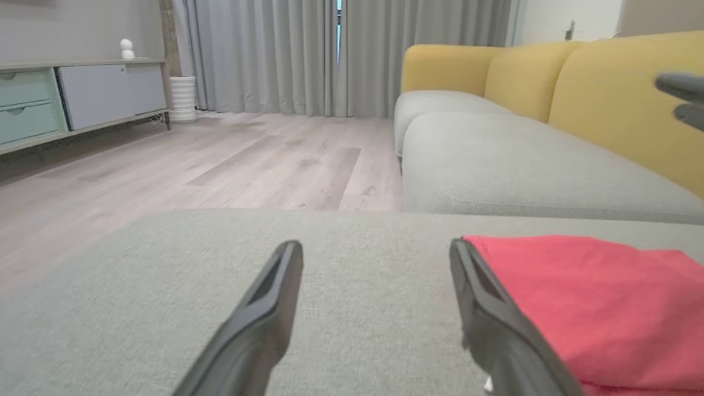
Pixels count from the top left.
Can you measure pixel [234, 107] to pixel [240, 266]? Measure in metres. Leave out the unit.
3.79
Estimate, in the real 3D scene, the distance from pixel [657, 270] to pixel [229, 42]. Measure in metres. Leave out the unit.
3.98
Tell me the distance between pixel [271, 50] and pixel [38, 99]. Measure in metres. Leave out the unit.
2.19
